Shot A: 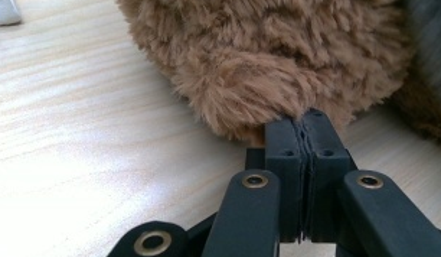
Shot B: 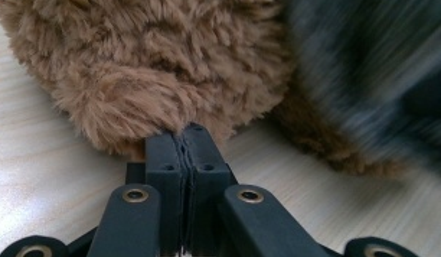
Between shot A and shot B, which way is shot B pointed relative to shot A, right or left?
right
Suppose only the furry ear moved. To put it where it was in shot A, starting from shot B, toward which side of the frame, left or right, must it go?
right
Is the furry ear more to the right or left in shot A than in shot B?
right
